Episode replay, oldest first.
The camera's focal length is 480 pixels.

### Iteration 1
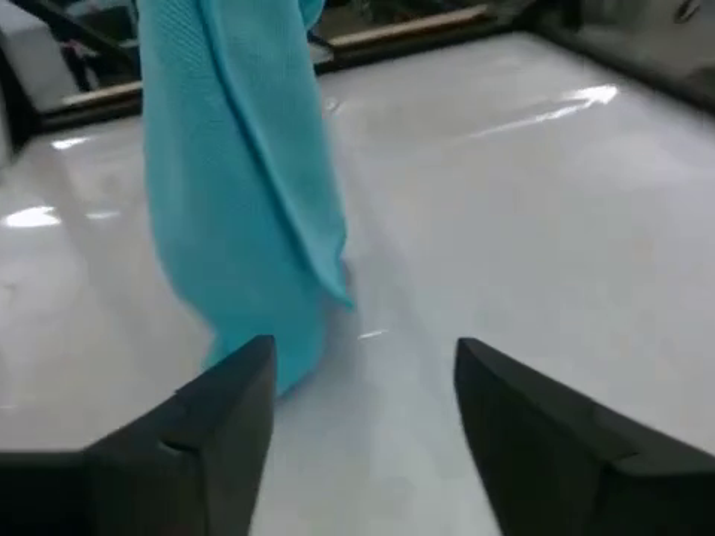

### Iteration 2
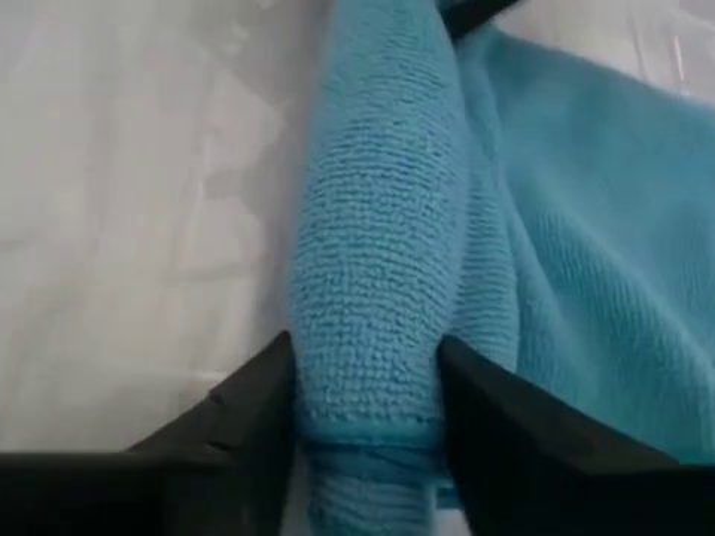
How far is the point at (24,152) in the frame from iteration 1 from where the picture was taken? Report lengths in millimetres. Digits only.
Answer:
607
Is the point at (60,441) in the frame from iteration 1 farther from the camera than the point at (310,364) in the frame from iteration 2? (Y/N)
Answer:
Y.
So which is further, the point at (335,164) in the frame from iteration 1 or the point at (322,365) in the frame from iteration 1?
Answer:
point at (335,164) in the frame from iteration 1
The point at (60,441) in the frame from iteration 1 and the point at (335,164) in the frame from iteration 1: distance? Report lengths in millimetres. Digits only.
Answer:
330
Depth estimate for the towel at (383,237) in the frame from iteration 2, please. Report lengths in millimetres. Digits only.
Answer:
94
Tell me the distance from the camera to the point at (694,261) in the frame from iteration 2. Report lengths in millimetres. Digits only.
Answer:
169
